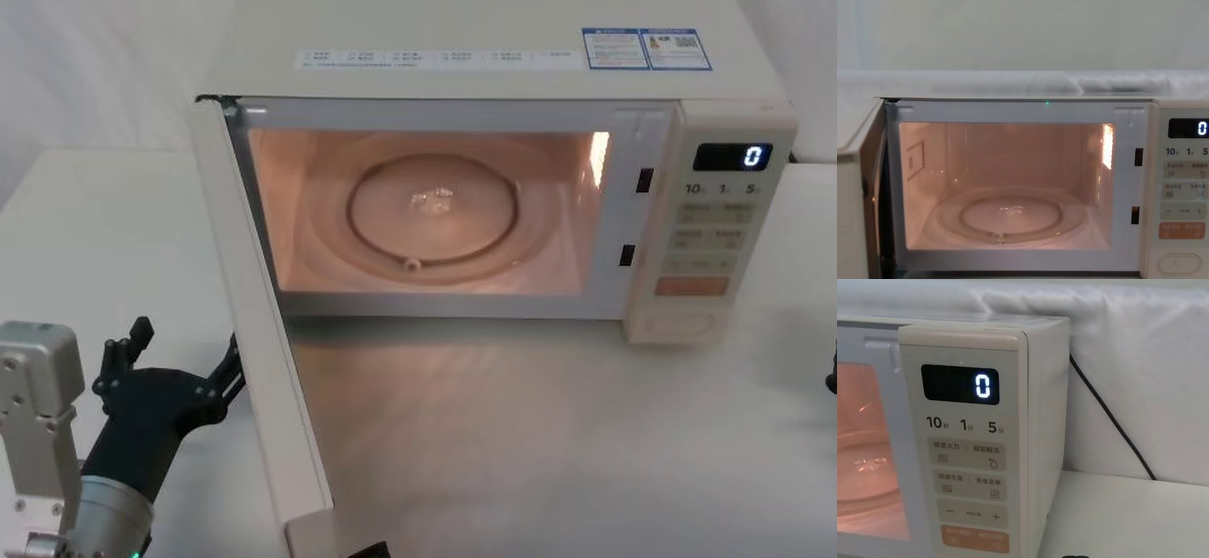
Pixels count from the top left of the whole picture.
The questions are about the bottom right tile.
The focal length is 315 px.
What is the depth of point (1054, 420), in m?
0.366
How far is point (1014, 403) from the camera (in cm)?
20.8
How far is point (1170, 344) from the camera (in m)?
0.448
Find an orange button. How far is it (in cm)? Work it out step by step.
Location: (976, 539)
Edge pixels: (941, 534), (1008, 544)
Apparent size = sqrt((1008 - 941)^2 + (544 - 534)^2) = 68 px
True size ≈ 5.9 cm
Distance from the camera = focal length * true size / apparent size = 315 * 5.9 / 68 = 27.3 cm
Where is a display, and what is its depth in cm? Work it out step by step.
Location: (961, 385)
Edge pixels: (922, 381), (999, 387)
Apparent size = sqrt((999 - 922)^2 + (387 - 381)^2) = 77 px
True size ≈ 5.3 cm
Distance from the camera = focal length * true size / apparent size = 315 * 5.3 / 77 = 21.7 cm
